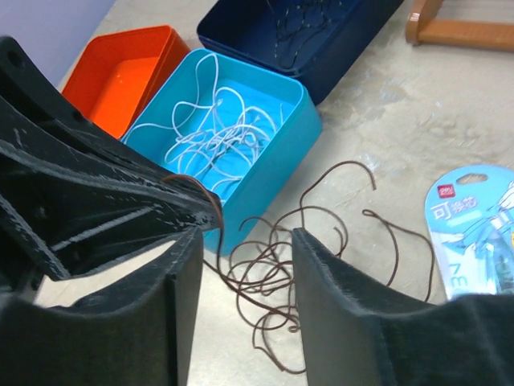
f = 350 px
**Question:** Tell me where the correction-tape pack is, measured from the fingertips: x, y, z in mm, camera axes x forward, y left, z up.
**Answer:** 92, -175, -26

